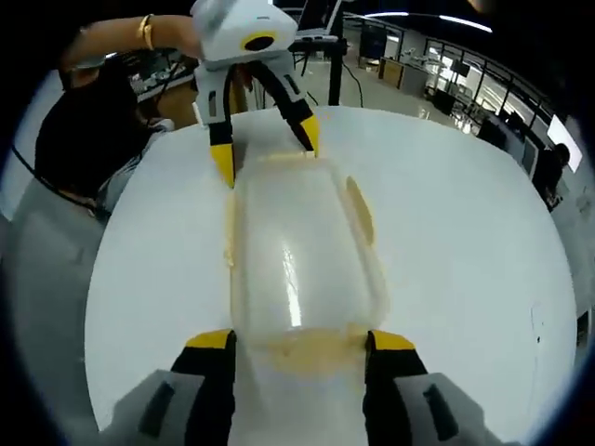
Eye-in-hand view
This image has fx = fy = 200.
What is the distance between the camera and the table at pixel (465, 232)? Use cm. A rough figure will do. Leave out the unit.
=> 17
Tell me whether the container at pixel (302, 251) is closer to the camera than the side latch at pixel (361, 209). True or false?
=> true
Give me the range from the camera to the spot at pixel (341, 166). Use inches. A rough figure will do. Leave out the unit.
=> 8
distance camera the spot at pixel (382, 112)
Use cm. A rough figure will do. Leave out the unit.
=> 33
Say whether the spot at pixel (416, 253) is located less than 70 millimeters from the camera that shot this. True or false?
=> false
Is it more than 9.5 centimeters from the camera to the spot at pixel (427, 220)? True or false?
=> true
